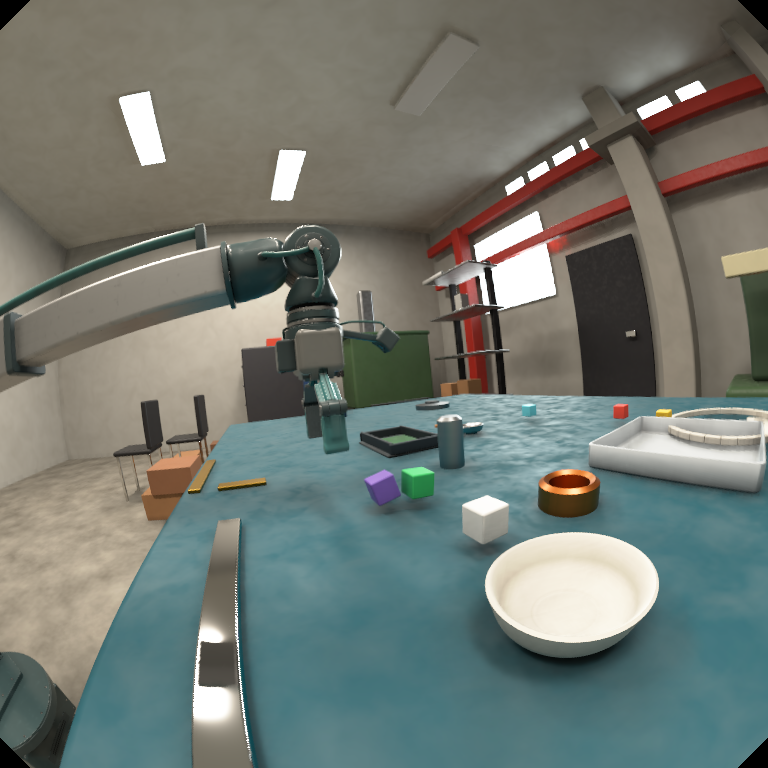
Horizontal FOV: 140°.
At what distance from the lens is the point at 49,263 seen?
309.1 centimetres

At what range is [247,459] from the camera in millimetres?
630

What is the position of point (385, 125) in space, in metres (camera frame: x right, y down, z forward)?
(0.019, -3.348, 3.116)

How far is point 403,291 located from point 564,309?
3508 mm

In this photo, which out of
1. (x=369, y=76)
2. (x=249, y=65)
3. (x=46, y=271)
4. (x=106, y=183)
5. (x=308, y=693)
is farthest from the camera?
(x=46, y=271)

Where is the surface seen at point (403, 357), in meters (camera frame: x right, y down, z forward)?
(0.327, -0.444, 5.255)

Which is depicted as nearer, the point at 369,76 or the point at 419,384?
the point at 369,76

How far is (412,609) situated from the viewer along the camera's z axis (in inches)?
6.58

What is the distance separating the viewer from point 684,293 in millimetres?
1924

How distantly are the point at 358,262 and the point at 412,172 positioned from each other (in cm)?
227.9

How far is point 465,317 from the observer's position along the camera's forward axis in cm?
419.8

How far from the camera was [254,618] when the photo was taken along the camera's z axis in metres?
0.157

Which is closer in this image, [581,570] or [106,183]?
[581,570]

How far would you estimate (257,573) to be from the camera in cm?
21.3

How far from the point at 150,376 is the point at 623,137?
7.705m

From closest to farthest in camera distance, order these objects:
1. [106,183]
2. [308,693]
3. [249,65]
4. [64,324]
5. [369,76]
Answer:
[308,693]
[64,324]
[249,65]
[369,76]
[106,183]

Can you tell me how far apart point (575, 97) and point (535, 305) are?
3.205 metres

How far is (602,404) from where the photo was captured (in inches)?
32.30

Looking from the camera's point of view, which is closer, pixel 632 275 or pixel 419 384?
pixel 632 275

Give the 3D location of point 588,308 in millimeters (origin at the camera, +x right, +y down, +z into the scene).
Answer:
(2705, -999, 3475)

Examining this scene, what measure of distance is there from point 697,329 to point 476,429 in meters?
3.573

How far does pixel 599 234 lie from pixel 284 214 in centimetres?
529.0

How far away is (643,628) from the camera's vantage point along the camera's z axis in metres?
0.093
